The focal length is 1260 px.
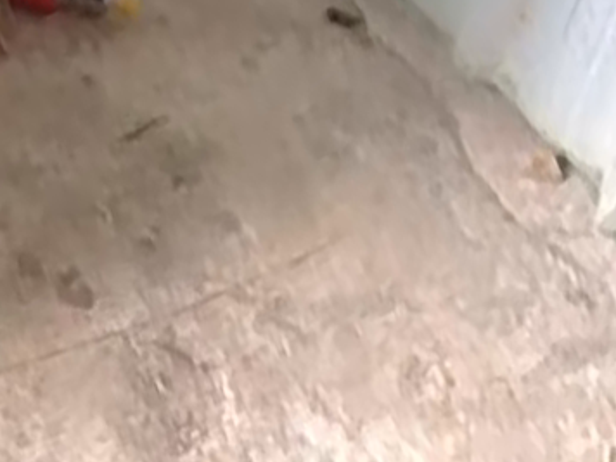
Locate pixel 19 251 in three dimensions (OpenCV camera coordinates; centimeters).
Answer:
(-25.7, 1.9, 110.7)

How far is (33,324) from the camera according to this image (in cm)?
105.2

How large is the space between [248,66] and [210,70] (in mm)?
44

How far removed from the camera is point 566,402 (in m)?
1.11

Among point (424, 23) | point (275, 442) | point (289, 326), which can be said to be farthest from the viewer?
point (424, 23)

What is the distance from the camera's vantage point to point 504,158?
136.8 cm

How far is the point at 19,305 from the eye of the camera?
3.495 feet

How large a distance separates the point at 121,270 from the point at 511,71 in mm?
516

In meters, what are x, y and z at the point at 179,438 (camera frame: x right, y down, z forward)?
(-0.102, 0.164, 0.997)

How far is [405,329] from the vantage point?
1.14 metres

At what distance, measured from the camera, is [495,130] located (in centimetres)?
140.1

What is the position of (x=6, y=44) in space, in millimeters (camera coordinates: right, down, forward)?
(-331, -206, 1352)

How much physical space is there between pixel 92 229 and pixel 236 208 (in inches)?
5.88

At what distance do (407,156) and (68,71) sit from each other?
37.7cm

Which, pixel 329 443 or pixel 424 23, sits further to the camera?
pixel 424 23

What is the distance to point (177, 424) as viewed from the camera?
39.79 inches

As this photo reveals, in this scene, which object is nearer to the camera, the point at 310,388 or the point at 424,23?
the point at 310,388

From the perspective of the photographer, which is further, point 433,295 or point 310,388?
point 433,295

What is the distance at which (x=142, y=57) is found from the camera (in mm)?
1399

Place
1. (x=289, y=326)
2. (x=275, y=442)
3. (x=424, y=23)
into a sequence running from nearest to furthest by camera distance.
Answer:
1. (x=275, y=442)
2. (x=289, y=326)
3. (x=424, y=23)

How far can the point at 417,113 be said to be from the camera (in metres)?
1.42

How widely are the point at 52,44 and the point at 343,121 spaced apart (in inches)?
13.41

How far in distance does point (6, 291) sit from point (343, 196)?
1.191 ft
